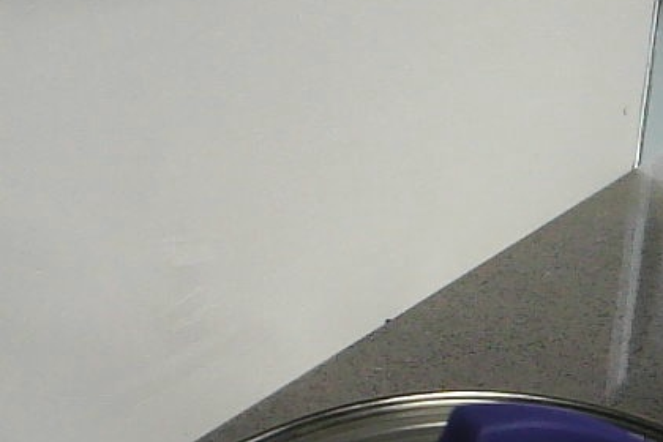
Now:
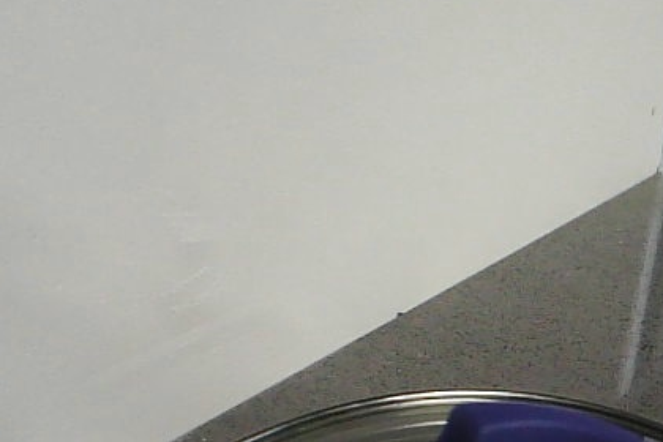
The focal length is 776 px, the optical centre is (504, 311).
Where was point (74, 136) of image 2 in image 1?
[69, 173]
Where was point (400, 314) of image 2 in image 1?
[388, 321]
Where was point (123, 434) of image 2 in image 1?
out of view
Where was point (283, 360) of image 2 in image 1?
[276, 371]
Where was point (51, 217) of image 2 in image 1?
[51, 249]
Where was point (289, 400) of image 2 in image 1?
[284, 408]
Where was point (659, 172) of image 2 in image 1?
[634, 169]
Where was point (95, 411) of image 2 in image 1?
[101, 428]
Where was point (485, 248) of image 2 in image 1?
[467, 253]
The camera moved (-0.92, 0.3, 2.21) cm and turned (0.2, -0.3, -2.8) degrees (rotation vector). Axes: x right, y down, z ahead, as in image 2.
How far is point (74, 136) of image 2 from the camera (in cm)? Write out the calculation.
In image 1: (69, 173)
Lens distortion: small
Without the rotation = (69, 173) rotated by (-0.2, 0.3, 2.8) degrees = (82, 155)
Disparity in y = 155 - 136 = 19 px
Pixels from centre = 155 - 311 = -156 px
Depth = (focal length × move down - pixels from centre × move ahead) / disparity = (776 × 0.3 - (-156) × 2.21) / 19 = (232.8 - (-344.76)) / 19 = 577.56 / 19 = 30.4 cm
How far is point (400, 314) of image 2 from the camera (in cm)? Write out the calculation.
In image 1: (388, 321)
Lens distortion: small
Without the rotation = (388, 321) rotated by (-0.2, 0.3, 2.8) degrees = (392, 318)
Disparity in x = 392 - 400 = -8 px, too small to triangulate
Depth by eye ≈ 50.8 cm
